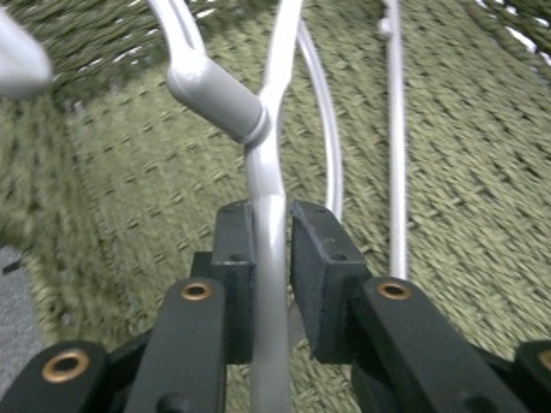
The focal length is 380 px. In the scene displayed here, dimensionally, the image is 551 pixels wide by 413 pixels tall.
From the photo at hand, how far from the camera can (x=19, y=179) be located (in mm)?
136

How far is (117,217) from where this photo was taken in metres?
0.200

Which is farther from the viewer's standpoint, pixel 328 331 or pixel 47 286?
pixel 47 286

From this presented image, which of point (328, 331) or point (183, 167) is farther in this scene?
point (183, 167)

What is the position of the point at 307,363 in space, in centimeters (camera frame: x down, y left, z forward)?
(7.1, -1.4, 16.9)

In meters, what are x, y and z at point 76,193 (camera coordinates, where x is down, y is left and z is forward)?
(-0.007, 0.105, 0.189)

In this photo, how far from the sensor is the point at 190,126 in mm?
216

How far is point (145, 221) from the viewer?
0.198 meters

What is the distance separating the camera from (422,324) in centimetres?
6.4

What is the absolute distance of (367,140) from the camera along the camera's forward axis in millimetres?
203

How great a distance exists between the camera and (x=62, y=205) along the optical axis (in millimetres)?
166

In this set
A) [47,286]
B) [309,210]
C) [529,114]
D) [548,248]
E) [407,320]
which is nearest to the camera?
[407,320]

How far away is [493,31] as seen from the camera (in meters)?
0.215

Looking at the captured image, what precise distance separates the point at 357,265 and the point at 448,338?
2.2 cm

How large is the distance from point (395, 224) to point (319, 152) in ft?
0.179

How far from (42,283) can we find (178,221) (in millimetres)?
82

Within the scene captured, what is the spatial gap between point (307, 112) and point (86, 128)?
135mm

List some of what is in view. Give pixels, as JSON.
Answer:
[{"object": "grey hanger", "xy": [267, 155]}]
